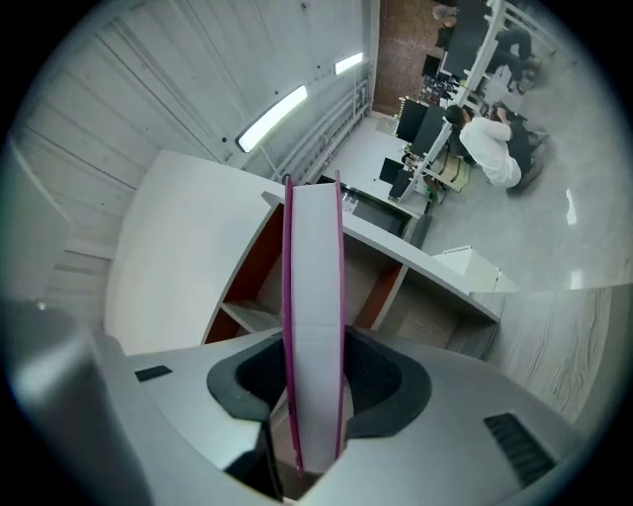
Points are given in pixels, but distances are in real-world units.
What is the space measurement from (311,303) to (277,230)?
287mm

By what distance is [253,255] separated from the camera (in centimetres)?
30.6

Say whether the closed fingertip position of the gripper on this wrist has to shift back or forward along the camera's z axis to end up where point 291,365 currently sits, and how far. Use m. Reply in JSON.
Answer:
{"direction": "back", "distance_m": 0.023}

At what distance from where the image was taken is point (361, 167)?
3.218m

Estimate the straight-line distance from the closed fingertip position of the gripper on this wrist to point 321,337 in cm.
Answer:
2.5

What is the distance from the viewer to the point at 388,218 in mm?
3073

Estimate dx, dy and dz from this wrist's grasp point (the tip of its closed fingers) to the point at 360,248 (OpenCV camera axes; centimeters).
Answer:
(9.0, -6.4, 19.0)

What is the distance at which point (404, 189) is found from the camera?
2483mm

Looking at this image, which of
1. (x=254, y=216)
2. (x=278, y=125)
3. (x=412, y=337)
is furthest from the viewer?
(x=278, y=125)

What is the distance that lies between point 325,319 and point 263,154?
7.657ft

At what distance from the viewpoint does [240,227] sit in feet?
1.467

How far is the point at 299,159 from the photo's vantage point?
2.462 meters

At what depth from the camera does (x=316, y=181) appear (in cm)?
337.3

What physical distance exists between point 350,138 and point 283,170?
2.496 meters

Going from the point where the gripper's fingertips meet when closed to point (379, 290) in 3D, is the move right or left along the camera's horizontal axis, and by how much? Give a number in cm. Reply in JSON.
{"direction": "right", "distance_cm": 13.7}

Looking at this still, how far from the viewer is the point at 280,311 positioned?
38.5 cm

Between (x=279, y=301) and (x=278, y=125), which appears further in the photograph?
(x=278, y=125)

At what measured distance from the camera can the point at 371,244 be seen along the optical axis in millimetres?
249

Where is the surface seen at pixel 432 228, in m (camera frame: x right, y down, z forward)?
(2.091, -0.465, 2.352)

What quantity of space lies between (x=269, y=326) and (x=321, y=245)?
292 mm

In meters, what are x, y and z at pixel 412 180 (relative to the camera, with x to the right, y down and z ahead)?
(1.596, -1.260, 2.155)

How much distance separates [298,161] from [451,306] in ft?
9.628

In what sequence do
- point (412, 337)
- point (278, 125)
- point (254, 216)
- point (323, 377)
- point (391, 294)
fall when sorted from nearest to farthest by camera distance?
1. point (323, 377)
2. point (391, 294)
3. point (412, 337)
4. point (254, 216)
5. point (278, 125)

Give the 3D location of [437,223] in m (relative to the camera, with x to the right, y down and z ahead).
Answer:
(2.096, -0.535, 2.217)

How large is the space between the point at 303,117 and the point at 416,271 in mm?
3047

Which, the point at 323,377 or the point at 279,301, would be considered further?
the point at 279,301

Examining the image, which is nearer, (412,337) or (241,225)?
(412,337)
